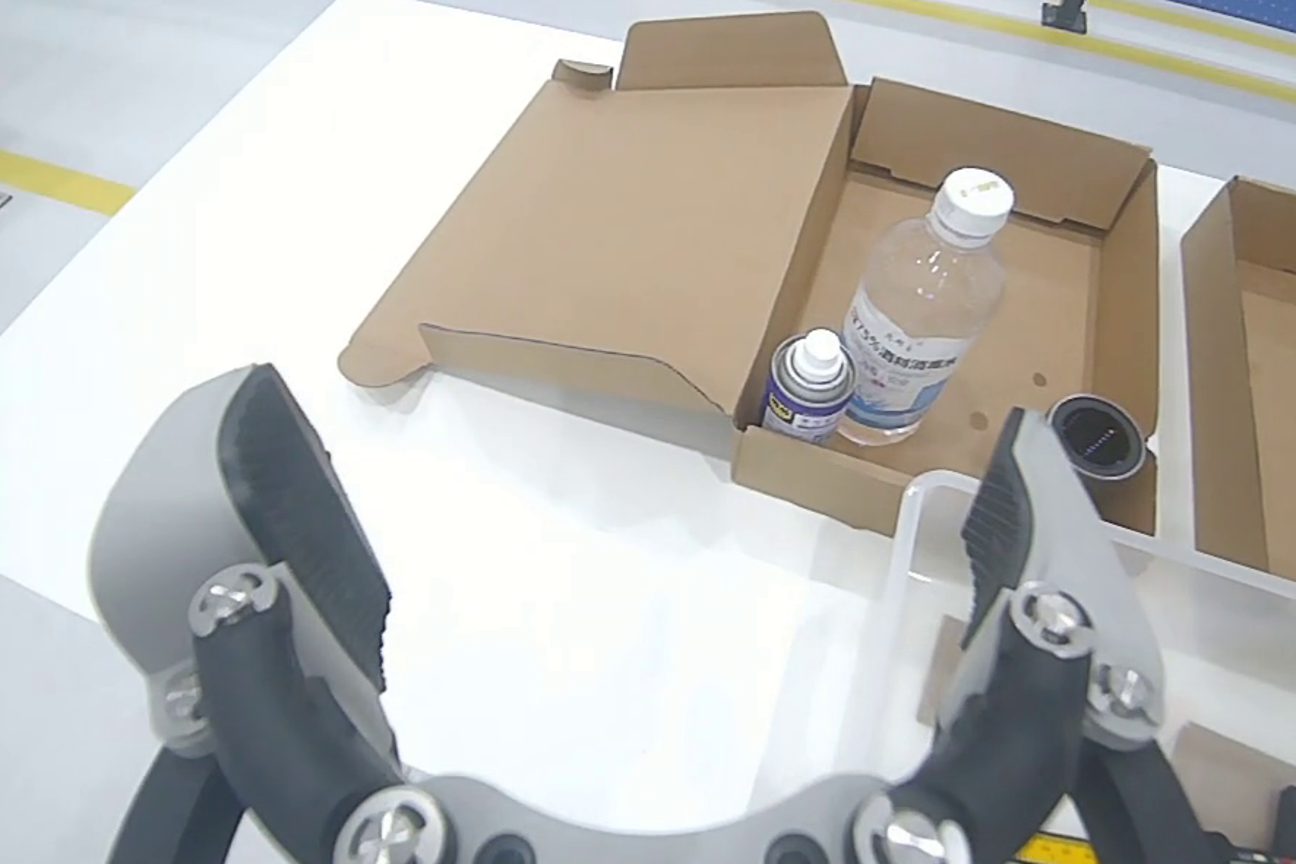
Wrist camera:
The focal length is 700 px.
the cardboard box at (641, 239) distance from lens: 470 millimeters
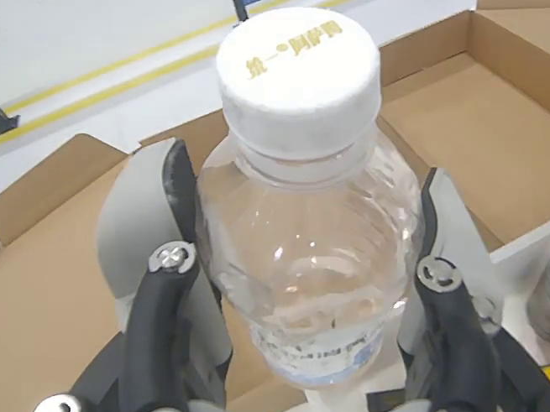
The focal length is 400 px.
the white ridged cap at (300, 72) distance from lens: 83 millimeters
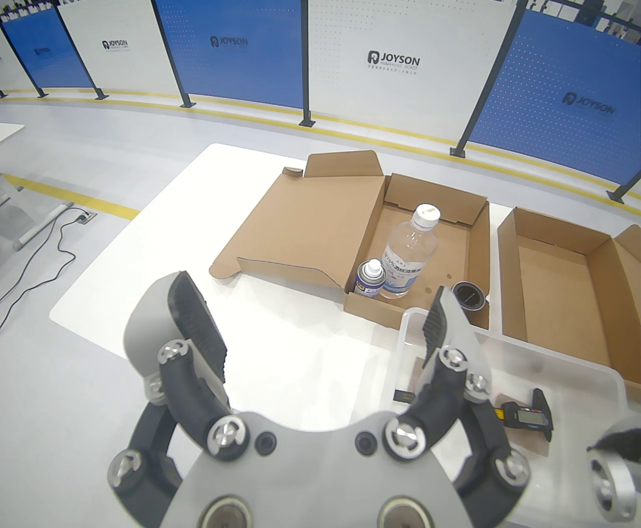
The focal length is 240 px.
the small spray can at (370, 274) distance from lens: 339 millimeters
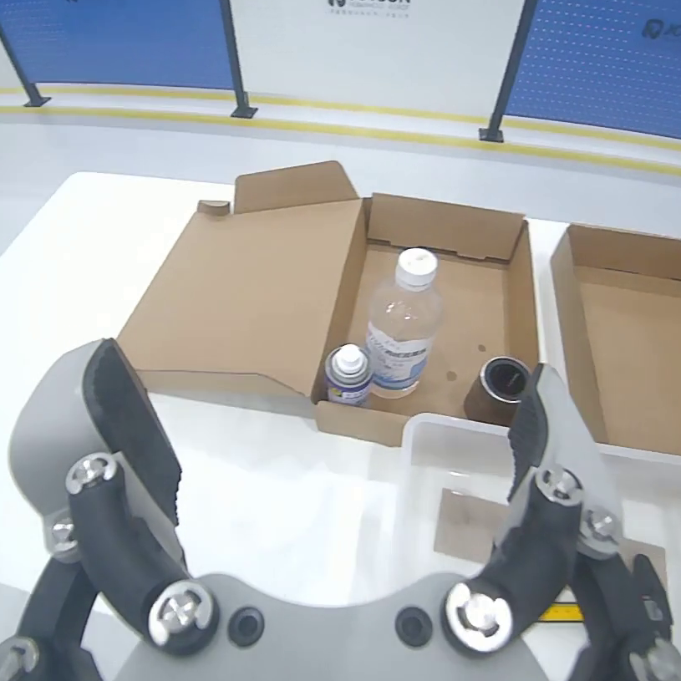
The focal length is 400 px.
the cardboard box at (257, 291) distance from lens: 482 millimeters
